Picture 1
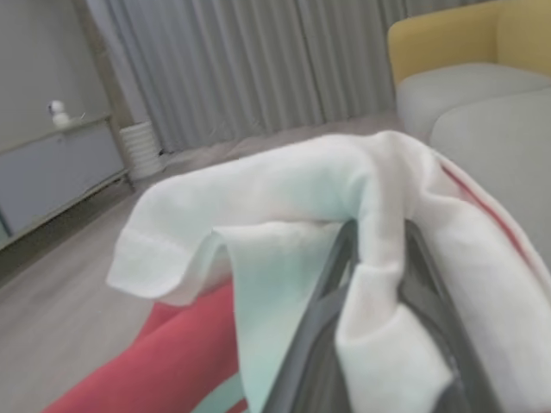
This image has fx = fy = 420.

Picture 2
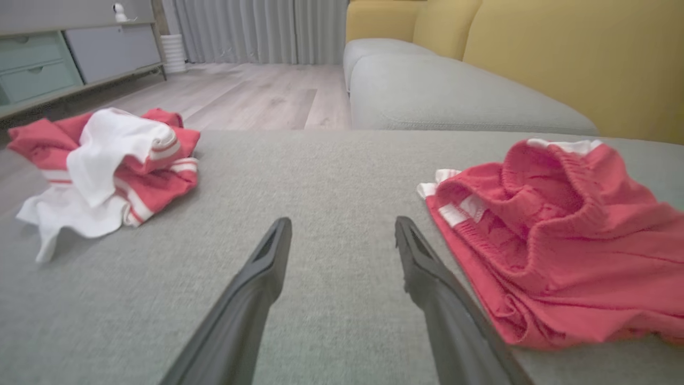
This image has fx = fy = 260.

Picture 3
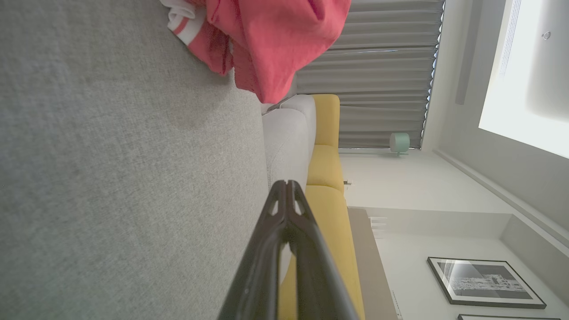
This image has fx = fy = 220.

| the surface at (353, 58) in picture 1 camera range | 3.32m |
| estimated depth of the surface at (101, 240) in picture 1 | 2.16m |
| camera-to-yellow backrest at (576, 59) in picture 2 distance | 0.71m |
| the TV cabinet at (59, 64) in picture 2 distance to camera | 1.42m |
